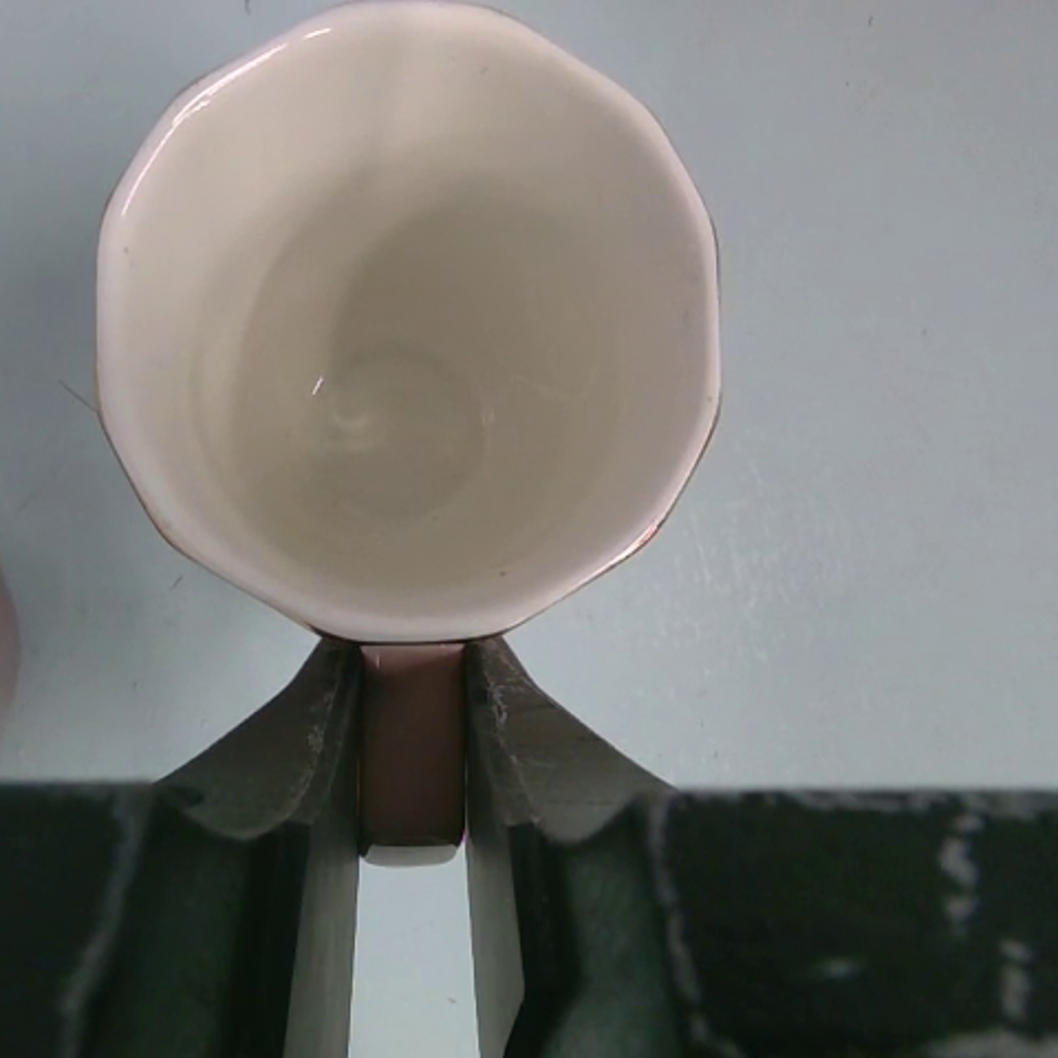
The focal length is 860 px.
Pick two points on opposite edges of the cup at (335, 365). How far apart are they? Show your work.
Real size ~ 8.4 cm
Opposite edges: (131, 477), (683, 174)
Size in pixels = sqrt((683 - 131)**2 + (477 - 174)**2) = 630 px
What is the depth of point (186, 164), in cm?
11.7
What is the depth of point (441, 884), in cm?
23.2
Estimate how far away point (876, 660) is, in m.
0.242
